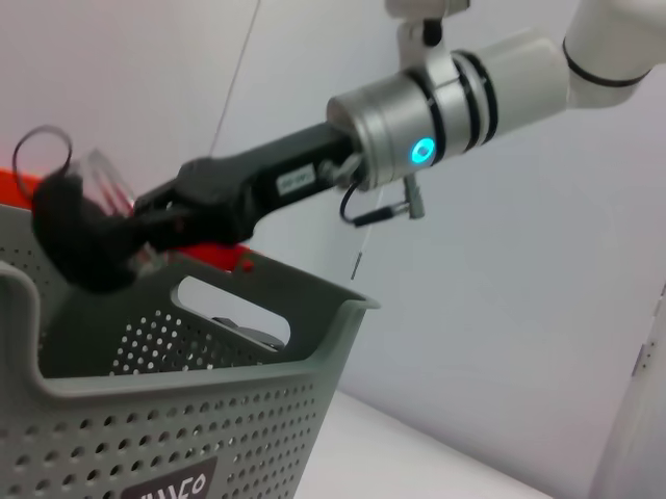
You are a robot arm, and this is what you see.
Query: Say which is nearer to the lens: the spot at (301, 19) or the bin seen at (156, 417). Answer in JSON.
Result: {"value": "bin seen at (156, 417)"}
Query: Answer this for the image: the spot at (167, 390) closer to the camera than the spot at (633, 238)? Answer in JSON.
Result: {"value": true}
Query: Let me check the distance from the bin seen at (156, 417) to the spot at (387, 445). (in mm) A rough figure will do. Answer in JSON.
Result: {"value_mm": 554}
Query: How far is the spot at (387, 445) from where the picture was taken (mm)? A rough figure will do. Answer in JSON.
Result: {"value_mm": 750}
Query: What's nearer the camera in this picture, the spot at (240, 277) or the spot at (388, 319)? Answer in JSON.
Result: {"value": "spot at (240, 277)"}
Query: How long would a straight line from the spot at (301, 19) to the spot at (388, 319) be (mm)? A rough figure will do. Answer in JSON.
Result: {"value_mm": 429}
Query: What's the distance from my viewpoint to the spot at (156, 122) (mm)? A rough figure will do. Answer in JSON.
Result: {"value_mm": 526}
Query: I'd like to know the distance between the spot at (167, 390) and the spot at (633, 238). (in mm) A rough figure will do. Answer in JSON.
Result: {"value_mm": 693}
